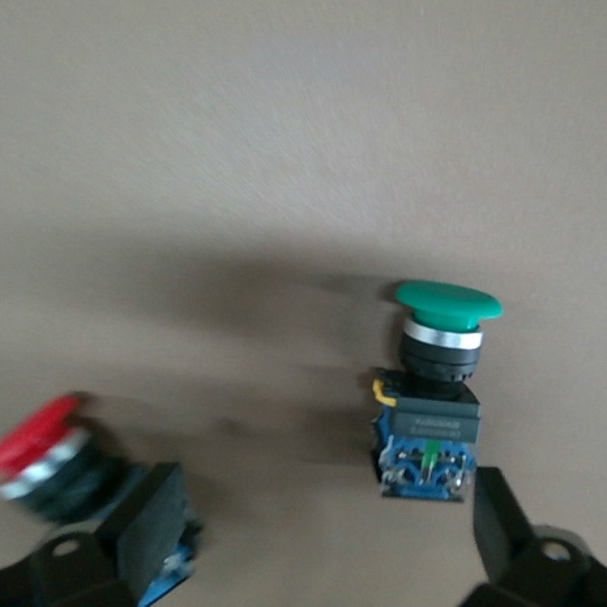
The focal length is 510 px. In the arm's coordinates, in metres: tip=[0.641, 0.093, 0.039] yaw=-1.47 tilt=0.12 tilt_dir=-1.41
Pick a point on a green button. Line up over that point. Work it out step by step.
Green button: at (440, 394)
Where the gripper would land: (325, 431)
Error right in the picture ≈ 0.042 m
Error up in the picture ≈ 0.020 m
Picture right, in the arm's axes = (cos(yaw), sin(yaw)) = (cos(-1.47), sin(-1.47)) = (0.101, -0.995)
Picture up, in the arm's axes = (-sin(yaw), cos(yaw)) = (0.995, 0.101)
Move = error right * picture right + error up * picture up = 0.042 * (0.101, -0.995) + 0.020 * (0.995, 0.101) = (0.024, -0.040) m
Target = tip + move = (0.641, 0.093) + (0.024, -0.040) = (0.665, 0.053) m
Distance to move = sqrt(0.024^2 + (-0.040)^2) = 0.047 m
Already lined up (within 0.02 m)? 0.047 >= 0.02, so no
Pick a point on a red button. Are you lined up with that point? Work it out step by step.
Red button: at (37, 456)
Where the gripper would land: (325, 431)
Error right in the picture ≈ -0.097 m
Error up in the picture ≈ 0.008 m (measured in the arm's xy plane; from this camera angle, the point appears below the landing spot)
Picture right, in the arm's axes = (cos(yaw), sin(yaw)) = (cos(-1.47), sin(-1.47)) = (0.101, -0.995)
Picture up, in the arm's axes = (-sin(yaw), cos(yaw)) = (0.995, 0.101)
Move = error right * picture right + error up * picture up = -0.097 * (0.101, -0.995) + 0.008 * (0.995, 0.101) = (-0.002, 0.097) m
Target = tip + move = (0.641, 0.093) + (-0.002, 0.097) = (0.639, 0.190) m
Distance to move = sqrt((-0.002)^2 + 0.097^2) = 0.097 m
Lined up (within 0.02 m)? 0.097 >= 0.02, so no
